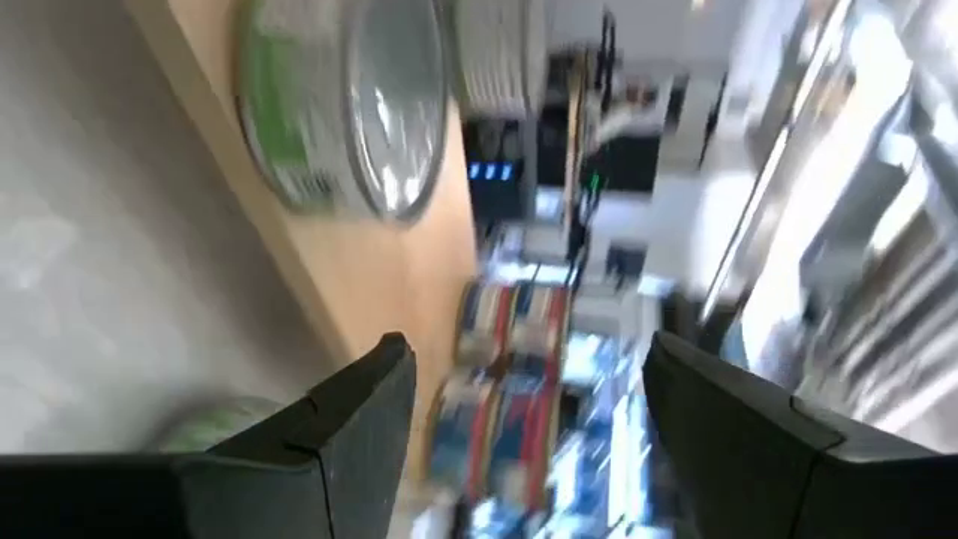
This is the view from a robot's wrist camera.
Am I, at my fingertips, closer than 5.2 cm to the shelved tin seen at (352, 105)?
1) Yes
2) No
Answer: 2
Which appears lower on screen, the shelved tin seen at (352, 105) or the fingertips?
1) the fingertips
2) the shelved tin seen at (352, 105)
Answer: 1
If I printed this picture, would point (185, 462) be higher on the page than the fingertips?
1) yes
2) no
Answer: 2
